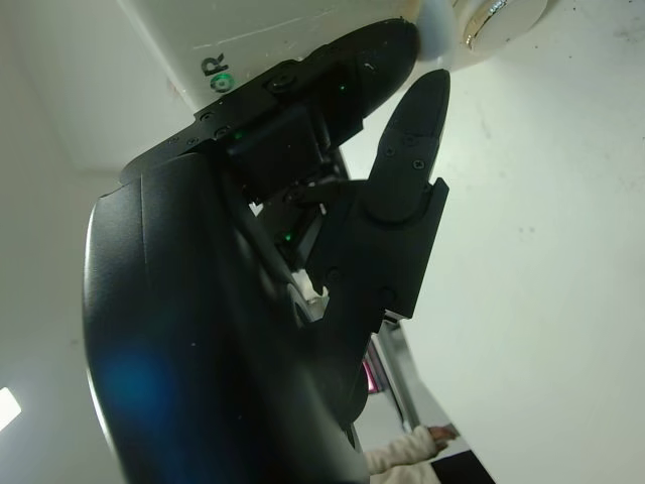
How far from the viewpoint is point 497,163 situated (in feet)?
0.513

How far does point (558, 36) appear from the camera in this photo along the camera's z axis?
0.332ft

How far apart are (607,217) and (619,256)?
18 millimetres

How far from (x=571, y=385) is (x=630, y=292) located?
9.1cm

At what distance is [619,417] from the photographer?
0.496ft

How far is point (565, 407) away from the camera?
0.191m

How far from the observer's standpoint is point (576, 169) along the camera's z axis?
0.389ft

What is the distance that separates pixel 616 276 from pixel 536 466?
24.9cm

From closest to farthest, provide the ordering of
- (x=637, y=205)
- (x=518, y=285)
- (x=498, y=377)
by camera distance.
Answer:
(x=637, y=205)
(x=518, y=285)
(x=498, y=377)

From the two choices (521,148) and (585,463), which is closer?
(521,148)

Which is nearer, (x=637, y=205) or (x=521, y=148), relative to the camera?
(x=637, y=205)

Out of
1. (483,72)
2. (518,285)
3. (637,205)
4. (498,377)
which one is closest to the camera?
(637,205)

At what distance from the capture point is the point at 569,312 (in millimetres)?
155

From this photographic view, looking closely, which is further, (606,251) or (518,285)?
(518,285)

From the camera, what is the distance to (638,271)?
113 millimetres

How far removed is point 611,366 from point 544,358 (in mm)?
49

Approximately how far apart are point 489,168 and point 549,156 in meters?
0.037

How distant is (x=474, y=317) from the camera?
0.253 metres

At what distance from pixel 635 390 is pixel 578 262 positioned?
69 millimetres

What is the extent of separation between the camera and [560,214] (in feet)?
0.442

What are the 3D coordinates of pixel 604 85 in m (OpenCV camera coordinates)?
(0.096, -0.049, 0.096)

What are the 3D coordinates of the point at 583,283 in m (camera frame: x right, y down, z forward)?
(0.128, 0.024, 0.140)

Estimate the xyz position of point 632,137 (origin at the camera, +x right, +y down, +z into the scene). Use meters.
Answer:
(0.105, -0.032, 0.095)
